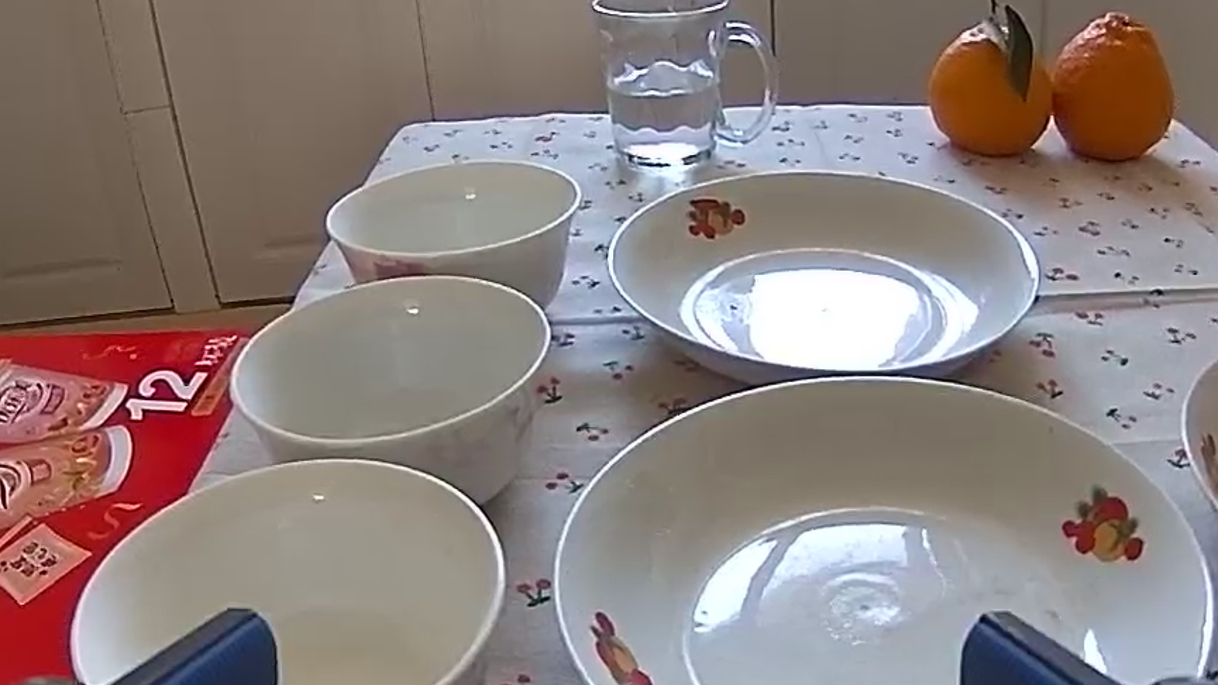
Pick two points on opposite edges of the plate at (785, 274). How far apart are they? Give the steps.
True span ≈ 18.0 cm
Opposite edges: (614, 285), (1035, 265)
Span in the image = √((1035 − 614)² + (285 − 265)²) = 421 px
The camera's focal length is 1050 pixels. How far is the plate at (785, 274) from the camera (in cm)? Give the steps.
Depth = focal length × true span ÷ span in the image = 1050 × 18.0 ÷ 421 = 44.9 cm
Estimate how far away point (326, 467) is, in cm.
29.0
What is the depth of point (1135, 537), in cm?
28.4
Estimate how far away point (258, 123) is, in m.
1.378
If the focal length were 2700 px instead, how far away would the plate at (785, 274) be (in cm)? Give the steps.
Depth = focal length × true span ÷ span in the image = 2700 × 18.0 ÷ 421 = 115.4 cm
